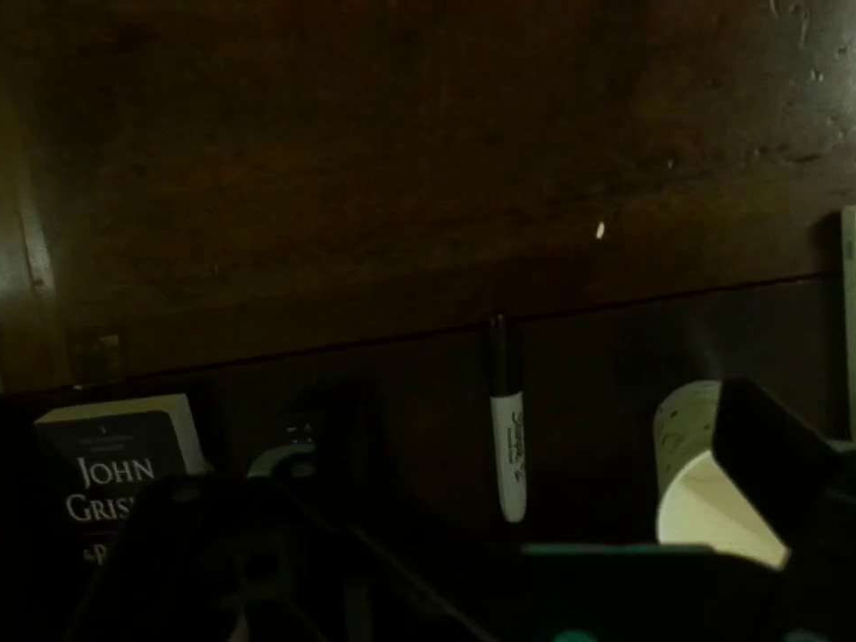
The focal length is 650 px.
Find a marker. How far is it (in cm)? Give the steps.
Pixel: (503, 350)
Opposite edges: (499, 315), (515, 522)
Apparent size = √((515 − 499)² + (522 − 315)²) = 208 px
Actual size ≈ 13.3 cm
Distance = focal length × actual size ÷ apparent size = 650 × 13.3 ÷ 208 = 41.6 cm
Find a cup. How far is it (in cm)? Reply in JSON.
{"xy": [681, 424], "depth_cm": 33.1}
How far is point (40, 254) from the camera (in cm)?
46.6
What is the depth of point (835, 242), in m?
0.349
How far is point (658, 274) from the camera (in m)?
0.373
